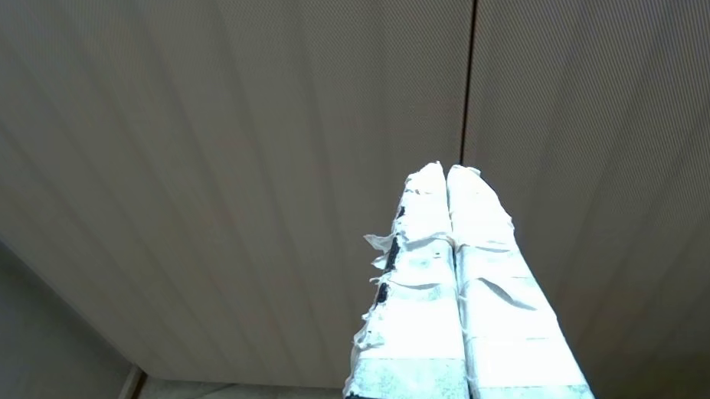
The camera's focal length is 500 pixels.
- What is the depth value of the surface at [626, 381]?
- Approximately 59.9 centimetres.
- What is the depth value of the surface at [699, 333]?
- Approximately 49.1 centimetres.
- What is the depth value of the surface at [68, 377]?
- Approximately 66.2 centimetres.
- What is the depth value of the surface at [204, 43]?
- Approximately 30.6 centimetres.
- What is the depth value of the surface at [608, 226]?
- Approximately 37.9 centimetres.
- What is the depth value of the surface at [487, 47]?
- Approximately 27.9 centimetres.
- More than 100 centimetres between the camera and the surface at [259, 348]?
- No.
